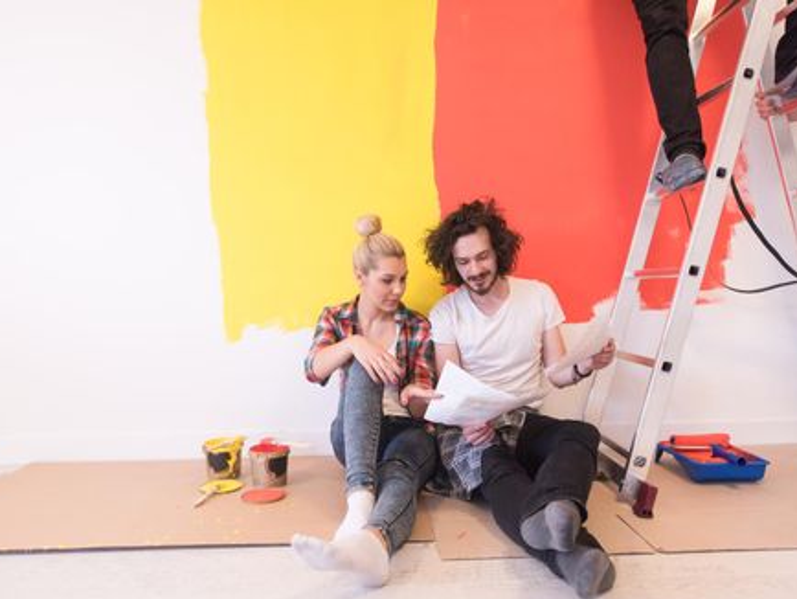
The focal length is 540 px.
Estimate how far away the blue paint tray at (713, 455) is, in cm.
147.7
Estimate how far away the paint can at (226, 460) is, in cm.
149.6
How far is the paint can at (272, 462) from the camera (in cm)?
146.5
